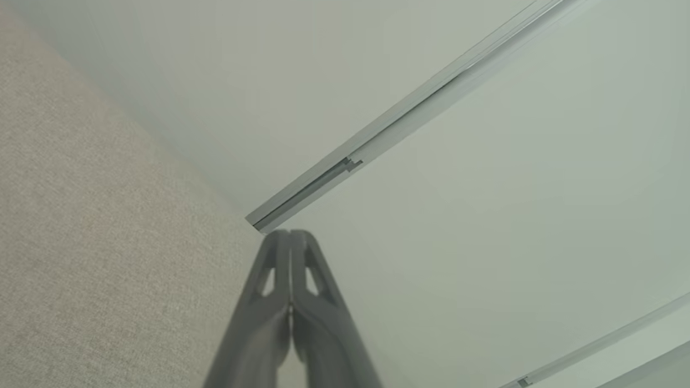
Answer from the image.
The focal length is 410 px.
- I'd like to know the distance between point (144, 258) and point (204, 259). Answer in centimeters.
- About 7.3 centimeters apart.
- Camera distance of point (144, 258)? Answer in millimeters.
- 283 millimeters, roughly.
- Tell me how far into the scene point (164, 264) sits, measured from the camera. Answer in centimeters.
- Point (164, 264) sits about 29.7 centimeters away.
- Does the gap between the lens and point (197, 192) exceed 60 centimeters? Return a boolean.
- false
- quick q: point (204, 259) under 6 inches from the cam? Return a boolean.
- false
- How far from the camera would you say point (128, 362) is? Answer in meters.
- About 0.219 meters from the camera.
